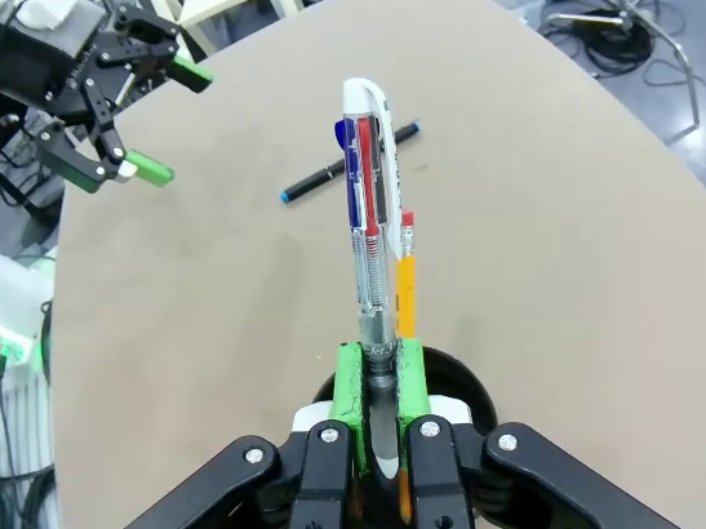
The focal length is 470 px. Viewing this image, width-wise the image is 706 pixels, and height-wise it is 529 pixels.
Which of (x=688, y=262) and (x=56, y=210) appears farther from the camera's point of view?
(x=56, y=210)

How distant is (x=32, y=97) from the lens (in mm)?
240

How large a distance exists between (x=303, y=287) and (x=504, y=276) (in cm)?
14.3

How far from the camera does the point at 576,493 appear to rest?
0.072m

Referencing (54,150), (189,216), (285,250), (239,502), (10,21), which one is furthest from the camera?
(189,216)

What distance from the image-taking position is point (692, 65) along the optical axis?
1248 millimetres

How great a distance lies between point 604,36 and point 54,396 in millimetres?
1818

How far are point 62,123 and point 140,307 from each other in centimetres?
18.2

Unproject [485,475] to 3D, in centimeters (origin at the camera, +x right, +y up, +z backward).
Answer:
(2.7, -4.4, -8.8)

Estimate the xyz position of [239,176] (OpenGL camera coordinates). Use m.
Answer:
(-0.106, 0.082, -0.425)

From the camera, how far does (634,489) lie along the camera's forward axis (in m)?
0.211

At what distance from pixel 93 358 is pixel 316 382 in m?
0.221

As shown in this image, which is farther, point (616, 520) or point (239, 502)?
point (239, 502)

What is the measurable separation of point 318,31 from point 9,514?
2.527ft

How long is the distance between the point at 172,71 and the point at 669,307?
15.29 inches

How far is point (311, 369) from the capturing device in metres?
0.307

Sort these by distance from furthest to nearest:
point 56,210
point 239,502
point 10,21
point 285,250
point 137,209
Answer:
point 56,210 → point 137,209 → point 285,250 → point 10,21 → point 239,502

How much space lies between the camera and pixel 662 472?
0.209 m

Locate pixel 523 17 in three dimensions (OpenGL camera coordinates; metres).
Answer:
(0.636, 0.942, -1.527)

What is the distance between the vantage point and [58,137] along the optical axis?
9.75 inches

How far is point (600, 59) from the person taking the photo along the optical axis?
4.532 ft

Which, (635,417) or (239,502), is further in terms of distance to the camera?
(635,417)

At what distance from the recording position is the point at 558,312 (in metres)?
0.278
